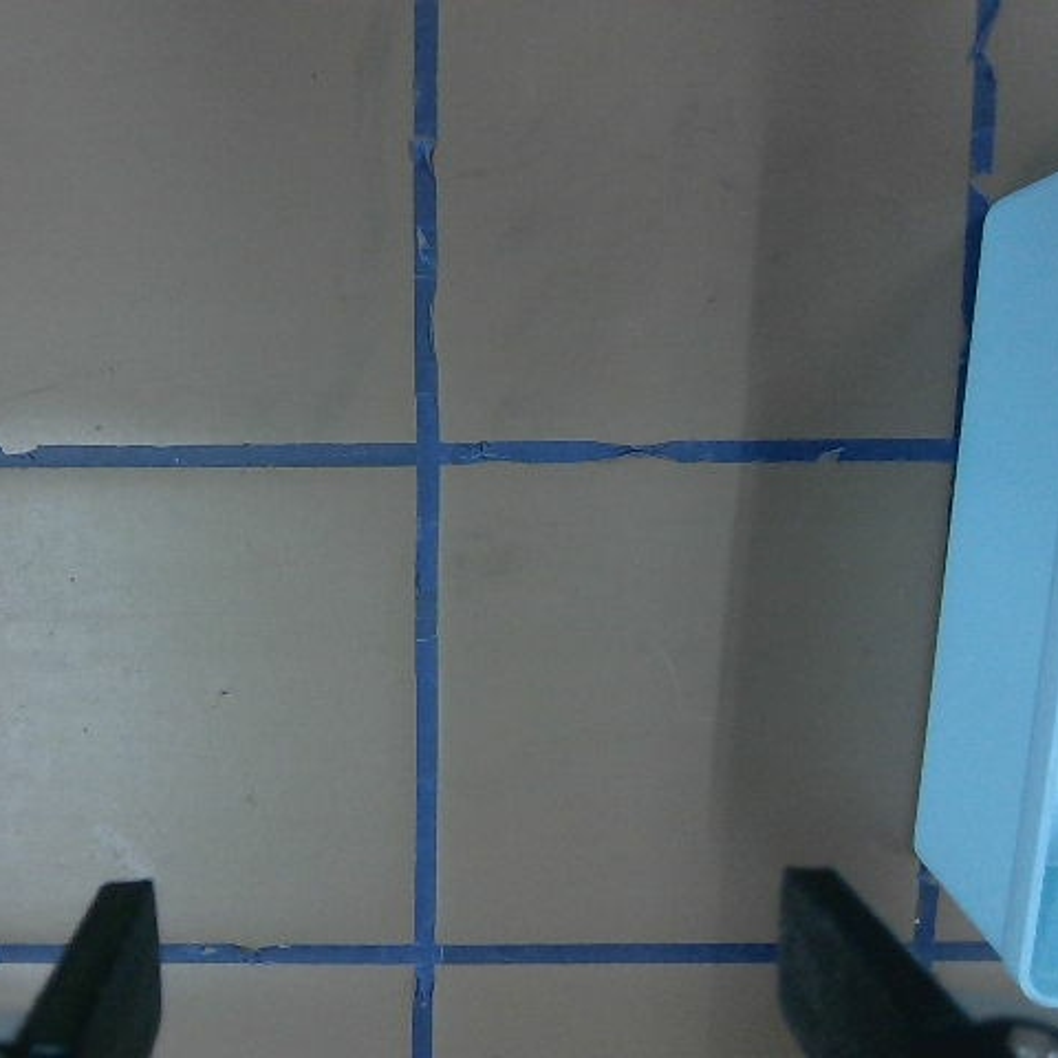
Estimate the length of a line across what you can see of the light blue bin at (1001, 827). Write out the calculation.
Physical size ≈ 30.1 cm
Edge pixels: (1001, 201), (1001, 955)
Size in pixels = 955 − 201 = 754 px
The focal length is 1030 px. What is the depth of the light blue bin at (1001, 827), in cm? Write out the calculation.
Depth = focal length × physical size ÷ size in pixels = 1030 × 30.1 ÷ 754 = 41.1 cm
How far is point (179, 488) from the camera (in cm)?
45.6
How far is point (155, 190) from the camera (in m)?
0.44
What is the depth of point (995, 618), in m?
0.41
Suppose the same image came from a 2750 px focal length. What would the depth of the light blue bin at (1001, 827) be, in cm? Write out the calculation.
Depth = focal length × physical size ÷ size in pixels = 2750 × 30.1 ÷ 754 = 109.8 cm
